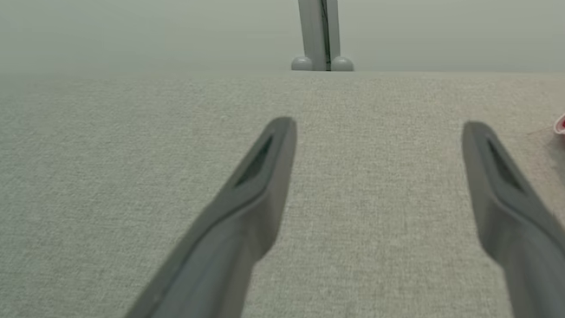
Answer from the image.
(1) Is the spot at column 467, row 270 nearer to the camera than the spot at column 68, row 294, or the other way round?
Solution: The spot at column 467, row 270 is the nearer one.
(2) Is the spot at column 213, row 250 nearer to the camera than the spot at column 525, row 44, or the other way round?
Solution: The spot at column 213, row 250 is the nearer one.
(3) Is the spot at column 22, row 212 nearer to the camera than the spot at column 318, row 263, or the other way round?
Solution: The spot at column 318, row 263 is the nearer one.
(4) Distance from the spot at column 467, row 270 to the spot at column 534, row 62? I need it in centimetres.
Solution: Estimated: 57.1 cm.
